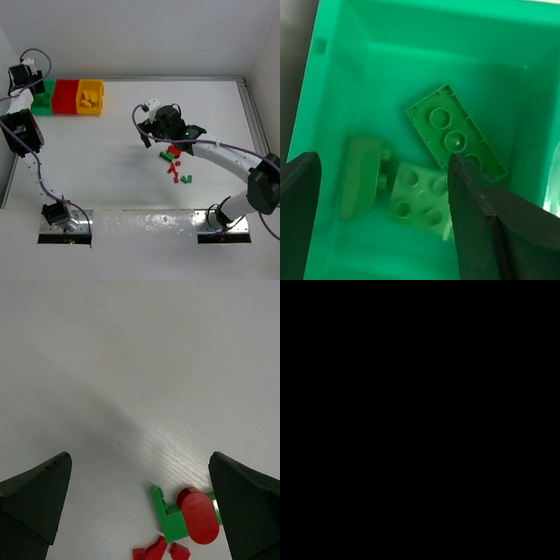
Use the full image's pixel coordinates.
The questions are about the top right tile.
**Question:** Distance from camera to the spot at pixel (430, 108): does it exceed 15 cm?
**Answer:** Yes

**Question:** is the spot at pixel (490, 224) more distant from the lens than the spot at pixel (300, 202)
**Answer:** No

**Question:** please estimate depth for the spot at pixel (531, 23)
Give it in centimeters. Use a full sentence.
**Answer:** The estimated depth of the spot at pixel (531, 23) from the camera is 17.3 cm.

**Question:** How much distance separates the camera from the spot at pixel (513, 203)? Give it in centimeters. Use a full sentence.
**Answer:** From where the picture was taken, the spot at pixel (513, 203) is about 9.6 cm away.

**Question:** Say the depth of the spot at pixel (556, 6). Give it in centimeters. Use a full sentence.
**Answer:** The distance between the lens and the spot at pixel (556, 6) is 17.0 cm.

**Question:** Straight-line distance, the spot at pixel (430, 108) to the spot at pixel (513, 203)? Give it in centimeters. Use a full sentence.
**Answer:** The spot at pixel (513, 203) lies at a distance from the spot at pixel (430, 108) of about 14.5 cm.

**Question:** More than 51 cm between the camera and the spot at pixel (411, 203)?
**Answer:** No

